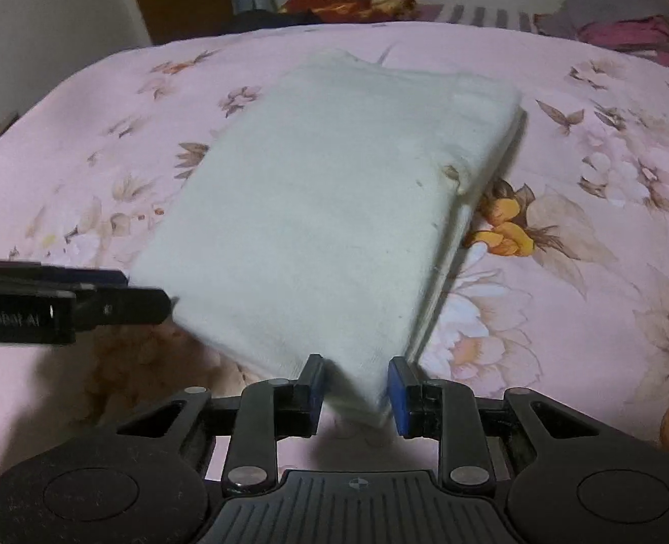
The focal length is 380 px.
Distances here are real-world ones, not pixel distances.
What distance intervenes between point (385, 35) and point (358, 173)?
13.07 inches

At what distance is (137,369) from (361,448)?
133 mm

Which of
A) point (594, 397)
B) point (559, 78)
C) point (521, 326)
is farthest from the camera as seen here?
point (559, 78)

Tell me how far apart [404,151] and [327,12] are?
1292 millimetres

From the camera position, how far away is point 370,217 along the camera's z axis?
0.620 feet

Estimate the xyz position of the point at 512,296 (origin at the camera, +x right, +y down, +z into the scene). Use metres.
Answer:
(0.086, 0.012, 0.169)

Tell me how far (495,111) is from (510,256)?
0.377 feet

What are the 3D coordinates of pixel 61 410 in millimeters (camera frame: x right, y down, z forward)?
(-163, 81, 169)

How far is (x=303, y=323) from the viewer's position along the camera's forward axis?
0.509 ft

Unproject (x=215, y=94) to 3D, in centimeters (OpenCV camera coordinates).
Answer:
(-13.9, -20.3, 38.5)

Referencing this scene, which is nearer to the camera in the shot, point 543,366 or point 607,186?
point 543,366

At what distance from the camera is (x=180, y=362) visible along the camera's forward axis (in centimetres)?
18.8

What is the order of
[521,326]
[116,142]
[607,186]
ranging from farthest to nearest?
[116,142] > [607,186] > [521,326]

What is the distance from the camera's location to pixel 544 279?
17.3 centimetres

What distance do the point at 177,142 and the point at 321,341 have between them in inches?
11.14

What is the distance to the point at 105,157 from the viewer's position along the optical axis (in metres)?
0.356

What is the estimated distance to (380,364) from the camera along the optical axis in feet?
0.460

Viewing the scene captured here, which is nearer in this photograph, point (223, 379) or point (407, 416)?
point (407, 416)

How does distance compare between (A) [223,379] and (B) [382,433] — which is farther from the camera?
(A) [223,379]

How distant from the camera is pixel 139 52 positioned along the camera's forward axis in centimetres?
64.3

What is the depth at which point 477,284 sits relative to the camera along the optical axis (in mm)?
175

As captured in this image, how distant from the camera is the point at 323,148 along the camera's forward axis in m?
0.225

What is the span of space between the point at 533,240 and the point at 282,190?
0.487 feet
